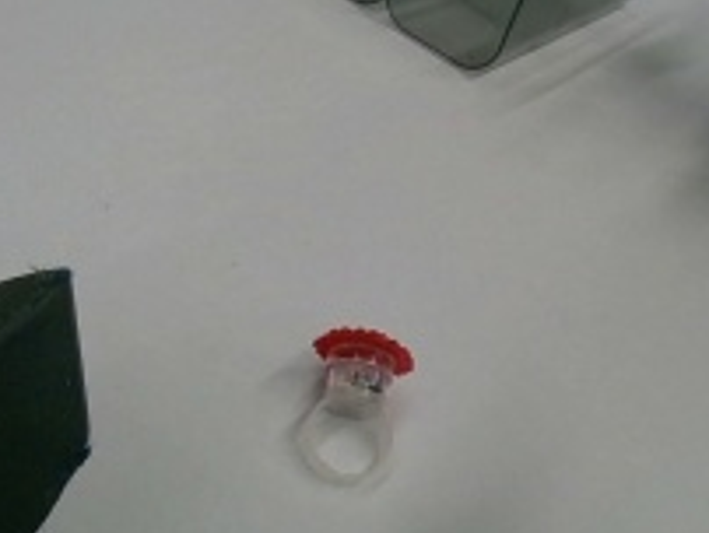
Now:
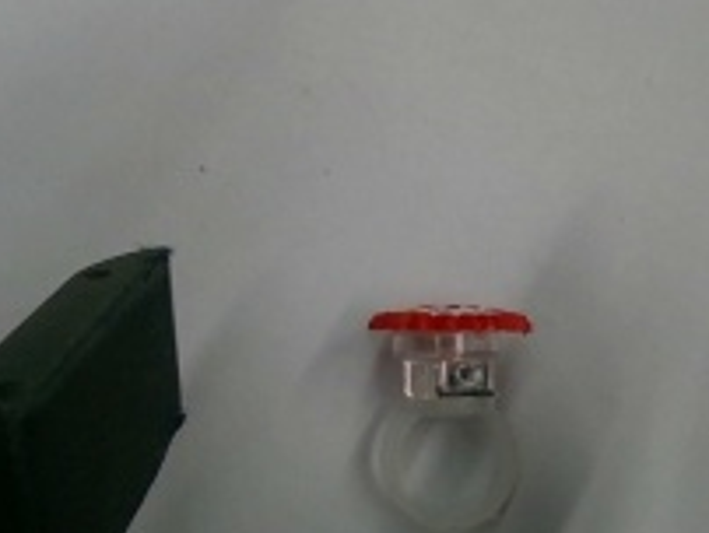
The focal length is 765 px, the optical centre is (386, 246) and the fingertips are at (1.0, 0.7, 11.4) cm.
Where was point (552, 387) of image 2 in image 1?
[431, 430]
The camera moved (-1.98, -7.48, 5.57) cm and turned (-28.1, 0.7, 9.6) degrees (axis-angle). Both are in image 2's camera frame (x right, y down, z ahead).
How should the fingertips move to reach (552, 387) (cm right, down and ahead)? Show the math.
Match in image 1: (431, 430)
Lens distortion: small
Corrected for the turn = (431, 430) rotated by (28.1, -0.7, -9.6) degrees = (420, 39)
Shift in y = 39 - 387 = -348 px
Pixels from centre = 39 - 246 = -207 px
Depth = (focal length * move down - pixels from centre * move ahead) / shift = (765 * (-7.48) - (-207) * 5.57) / (-348) = (-5722.2 - (-1152.99)) / (-348) = -4569.21 / (-348) = 13.1 cm
Right of the camera = (x - centre x) * depth / focal length = (552 - 386) * 13.1 / 765 = 2.8 cm
Down from the camera = (y - centre y) * depth / focal length = (387 - 246) * 13.1 / 765 = 2.4 cm
Offset = (right, down, depth) - fingertips = (2.8, 2.4, 13.1) - (1.0, 0.7, 11.4) = (1.8, 1.7, 1.7) cm
Between the fingers? no
